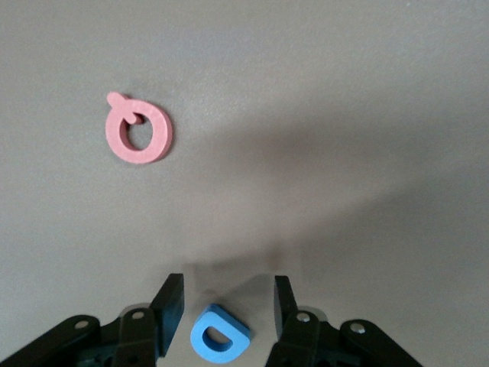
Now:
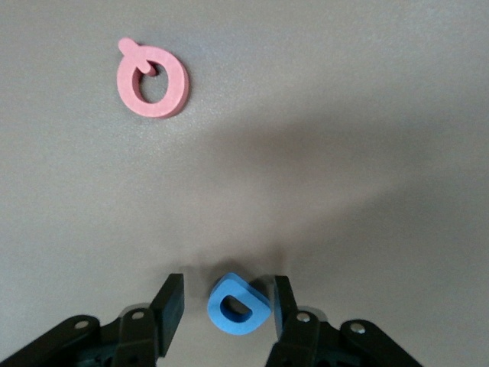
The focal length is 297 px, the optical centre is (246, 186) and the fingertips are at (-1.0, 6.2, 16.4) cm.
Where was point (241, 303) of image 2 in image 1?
[222, 333]
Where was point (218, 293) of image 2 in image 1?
[201, 323]
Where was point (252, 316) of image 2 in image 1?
[232, 346]
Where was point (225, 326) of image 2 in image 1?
[207, 354]
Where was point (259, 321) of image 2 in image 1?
[239, 351]
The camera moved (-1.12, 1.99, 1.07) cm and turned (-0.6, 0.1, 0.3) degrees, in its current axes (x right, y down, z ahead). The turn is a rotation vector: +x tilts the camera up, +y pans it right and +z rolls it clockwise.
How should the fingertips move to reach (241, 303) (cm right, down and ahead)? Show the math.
Match in image 1: (222, 333)
Lens distortion: small
Corrected for the turn = (222, 333) rotated by (0.6, -0.1, -0.3) degrees = (222, 329)
Shift in y = 329 − 303 = 26 px
Pixels from centre = 329 − 186 = 143 px
Depth = (focal length × move down − pixels from centre × move ahead) ÷ shift = (297 × 1.99 − 143 × 1.07) ÷ 26 = (591.03 − 153.01) ÷ 26 = 438.02 ÷ 26 = 16.8 cm
Right of the camera = (x − centre x) × depth ÷ focal length = (241 − 246) × 16.8 ÷ 297 = -0.3 cm
Down from the camera = (y − centre y) × depth ÷ focal length = (303 − 186) × 16.8 ÷ 297 = 6.6 cm
From the fingertips = (right, down, depth) − fingertips = (-0.3, 6.6, 16.8) − (-1.0, 6.2, 16.4) = (0.7, 0.4, 0.4) cm
If I closed now, would that point be between the fingertips? yes
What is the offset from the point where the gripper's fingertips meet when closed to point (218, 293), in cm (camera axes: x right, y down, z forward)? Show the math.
Match in image 1: (201, 323)
Lens distortion: small
Corrected for the turn = (201, 323) rotated by (0.6, -0.1, -0.3) degrees = (201, 320)
Shift in y = 320 − 293 = 27 px
Pixels from centre = 320 − 186 = 134 px
Depth = (focal length × move down − pixels from centre × move ahead) ÷ shift = (297 × 1.99 − 134 × 1.07) ÷ 27 = (591.03 − 143.38) ÷ 27 = 447.65 ÷ 27 = 16.6 cm
Right of the camera = (x − centre x) × depth ÷ focal length = (218 − 246) × 16.6 ÷ 297 = -1.6 cm
Down from the camera = (y − centre y) × depth ÷ focal length = (293 − 186) × 16.6 ÷ 297 = 6.0 cm
From the fingertips = (right, down, depth) − fingertips = (-1.6, 6.0, 16.6) − (-1.0, 6.2, 16.4) = (-0.6, -0.2, 0.2) cm
If I closed now, would that point be between the fingertips? yes
